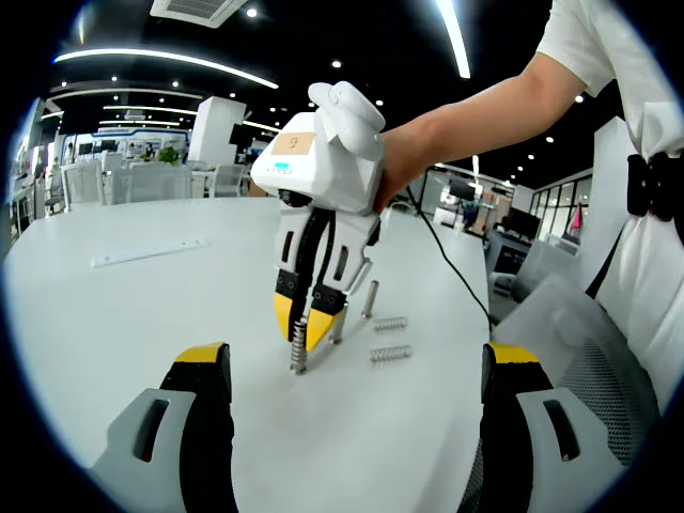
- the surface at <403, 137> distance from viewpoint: 0.168 metres
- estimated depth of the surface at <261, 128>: 5.616 metres
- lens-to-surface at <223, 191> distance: 2.782 metres
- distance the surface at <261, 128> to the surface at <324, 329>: 7.057 metres
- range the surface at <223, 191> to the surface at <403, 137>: 3.284 metres
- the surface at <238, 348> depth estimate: 0.210 metres
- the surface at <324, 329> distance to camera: 0.172 metres
